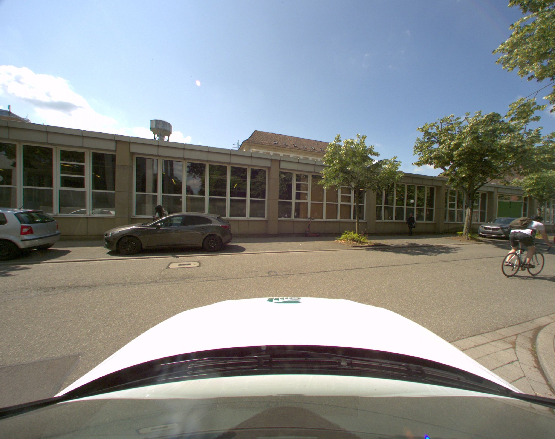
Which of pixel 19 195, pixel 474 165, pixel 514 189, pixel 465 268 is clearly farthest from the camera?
pixel 514 189

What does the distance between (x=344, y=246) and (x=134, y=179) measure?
11.1 meters

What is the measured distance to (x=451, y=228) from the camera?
18.5 m

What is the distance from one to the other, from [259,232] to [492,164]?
1555cm

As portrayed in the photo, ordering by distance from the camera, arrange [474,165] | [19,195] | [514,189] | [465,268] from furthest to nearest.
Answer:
[514,189] > [474,165] > [19,195] > [465,268]

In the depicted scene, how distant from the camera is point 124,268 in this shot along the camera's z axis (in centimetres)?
567

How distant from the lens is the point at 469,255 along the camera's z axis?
340 inches

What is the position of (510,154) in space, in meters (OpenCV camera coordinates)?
(10.99, -2.99, 9.57)

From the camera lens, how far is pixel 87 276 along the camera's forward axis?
4.90 m

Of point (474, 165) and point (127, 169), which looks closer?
point (127, 169)

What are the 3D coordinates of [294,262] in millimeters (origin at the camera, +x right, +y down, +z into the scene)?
(540, 1341, 6574)

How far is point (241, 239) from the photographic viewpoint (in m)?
11.2

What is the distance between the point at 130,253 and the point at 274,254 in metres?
4.94

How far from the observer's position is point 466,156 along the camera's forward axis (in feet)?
33.8

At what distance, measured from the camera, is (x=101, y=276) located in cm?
494

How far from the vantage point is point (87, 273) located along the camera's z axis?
5184 millimetres

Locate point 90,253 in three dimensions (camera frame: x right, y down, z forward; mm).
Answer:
(-6416, 1146, 7311)

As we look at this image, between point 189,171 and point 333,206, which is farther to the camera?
point 333,206

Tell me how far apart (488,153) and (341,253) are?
9316 millimetres

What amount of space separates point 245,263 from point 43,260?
233 inches

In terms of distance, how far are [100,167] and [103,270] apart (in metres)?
8.38

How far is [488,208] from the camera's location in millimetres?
20387
